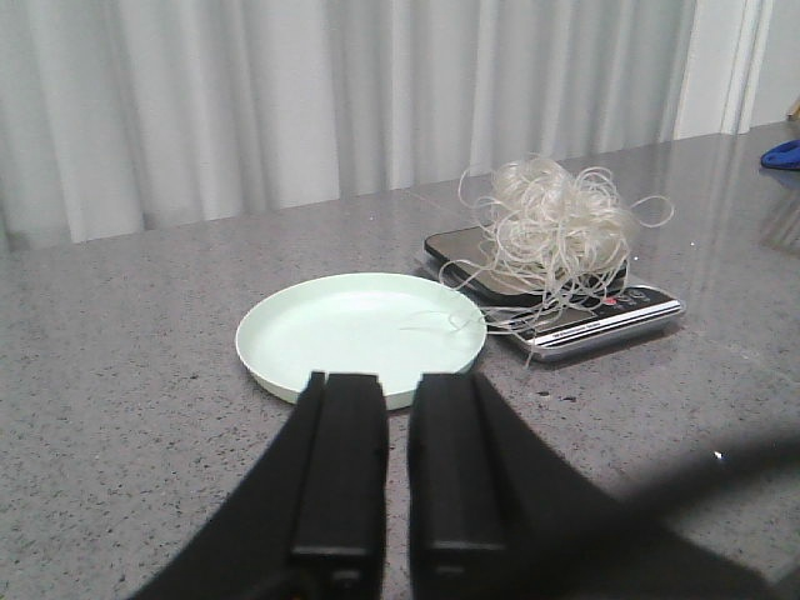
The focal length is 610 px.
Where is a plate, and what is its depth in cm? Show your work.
Position in the image: (395, 328)
Opposite edges: (237, 331), (481, 346)
Apparent size = sqrt((481 - 237)^2 + (346 - 331)^2) = 244 px
True size ≈ 18.3 cm
Depth = focal length * true size / apparent size = 610 * 18.3 / 244 = 45.8 cm
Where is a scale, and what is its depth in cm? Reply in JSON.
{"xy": [638, 309], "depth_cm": 47.3}
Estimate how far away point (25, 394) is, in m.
0.426
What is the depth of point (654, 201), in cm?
78.2
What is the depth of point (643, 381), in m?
0.420
